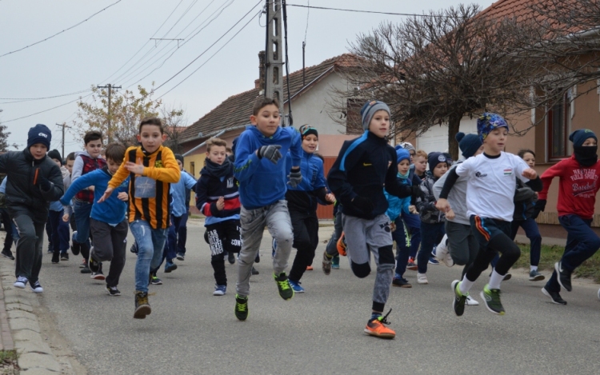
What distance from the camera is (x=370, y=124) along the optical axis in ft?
21.7

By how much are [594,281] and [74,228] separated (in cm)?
860

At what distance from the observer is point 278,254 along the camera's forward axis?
6875mm

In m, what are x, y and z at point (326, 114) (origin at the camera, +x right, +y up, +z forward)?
(1.20, 3.35, 34.78)

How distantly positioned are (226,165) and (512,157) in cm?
352

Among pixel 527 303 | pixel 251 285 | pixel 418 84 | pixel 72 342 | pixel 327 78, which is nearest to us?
pixel 72 342

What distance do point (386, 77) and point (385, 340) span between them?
1080 centimetres

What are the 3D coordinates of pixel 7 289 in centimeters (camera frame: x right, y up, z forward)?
(-342, -120, 884)

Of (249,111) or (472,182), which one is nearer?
(472,182)

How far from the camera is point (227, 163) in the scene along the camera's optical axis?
30.2 ft

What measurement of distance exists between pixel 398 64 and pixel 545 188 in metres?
7.97

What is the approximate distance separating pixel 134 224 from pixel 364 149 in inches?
92.8

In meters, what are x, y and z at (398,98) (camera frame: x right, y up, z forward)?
(2.08, 1.87, 15.93)

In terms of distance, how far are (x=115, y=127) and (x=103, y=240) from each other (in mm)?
49820

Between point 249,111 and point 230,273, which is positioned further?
point 249,111

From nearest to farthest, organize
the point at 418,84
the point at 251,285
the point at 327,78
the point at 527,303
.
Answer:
1. the point at 527,303
2. the point at 251,285
3. the point at 418,84
4. the point at 327,78

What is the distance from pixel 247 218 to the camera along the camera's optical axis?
22.7 feet

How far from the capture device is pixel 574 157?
865 centimetres

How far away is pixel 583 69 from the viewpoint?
12.5 meters

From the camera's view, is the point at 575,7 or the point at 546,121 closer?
the point at 575,7

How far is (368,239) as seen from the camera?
260 inches

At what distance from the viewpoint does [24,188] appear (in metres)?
8.59

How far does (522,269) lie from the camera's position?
39.0 feet
